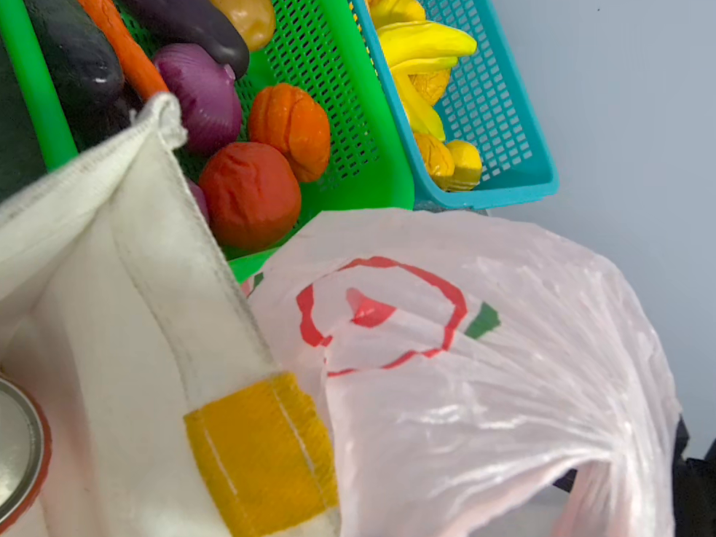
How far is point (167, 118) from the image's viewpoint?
0.384 feet

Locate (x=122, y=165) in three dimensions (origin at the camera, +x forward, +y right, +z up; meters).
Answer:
(0.119, -0.058, 0.023)

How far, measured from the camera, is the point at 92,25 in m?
0.282

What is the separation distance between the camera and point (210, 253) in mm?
119

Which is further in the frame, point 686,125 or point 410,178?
point 686,125

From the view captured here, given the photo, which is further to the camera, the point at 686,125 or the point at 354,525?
the point at 686,125

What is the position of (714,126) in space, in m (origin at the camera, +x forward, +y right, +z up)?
(0.555, 0.392, 0.145)

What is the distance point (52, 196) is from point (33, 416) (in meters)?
0.119

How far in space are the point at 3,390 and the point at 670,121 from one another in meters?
0.666

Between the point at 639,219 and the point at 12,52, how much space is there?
64.1cm

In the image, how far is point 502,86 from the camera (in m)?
0.604

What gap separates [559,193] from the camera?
67.3 centimetres

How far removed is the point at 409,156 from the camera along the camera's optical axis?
1.327 feet

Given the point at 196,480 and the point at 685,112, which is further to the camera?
the point at 685,112

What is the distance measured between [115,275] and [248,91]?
34.2 centimetres

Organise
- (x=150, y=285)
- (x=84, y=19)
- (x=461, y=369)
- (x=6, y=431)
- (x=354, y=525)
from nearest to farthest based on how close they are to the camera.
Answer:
(x=354, y=525) < (x=461, y=369) < (x=150, y=285) < (x=6, y=431) < (x=84, y=19)

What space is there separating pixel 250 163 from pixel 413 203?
133 millimetres

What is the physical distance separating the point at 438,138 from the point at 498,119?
96mm

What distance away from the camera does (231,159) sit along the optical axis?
34.1cm

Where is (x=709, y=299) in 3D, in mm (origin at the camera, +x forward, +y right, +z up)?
(584, 411, -36)

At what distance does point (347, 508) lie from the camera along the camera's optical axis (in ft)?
0.293

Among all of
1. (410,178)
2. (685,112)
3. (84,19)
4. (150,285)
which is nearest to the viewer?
(150,285)

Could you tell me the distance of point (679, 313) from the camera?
60.6 centimetres
